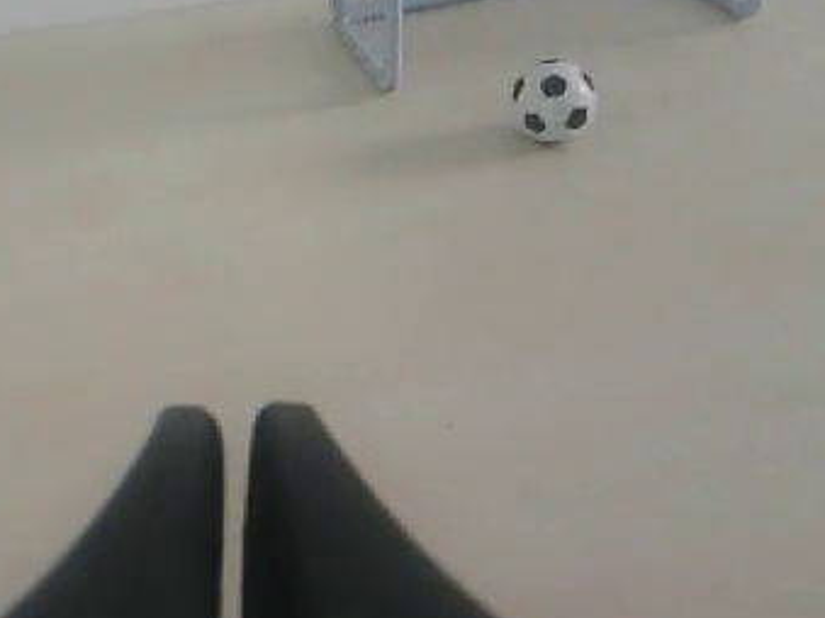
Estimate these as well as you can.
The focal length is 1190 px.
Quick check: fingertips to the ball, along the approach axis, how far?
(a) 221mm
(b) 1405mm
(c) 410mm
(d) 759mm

c

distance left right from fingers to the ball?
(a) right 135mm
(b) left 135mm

a

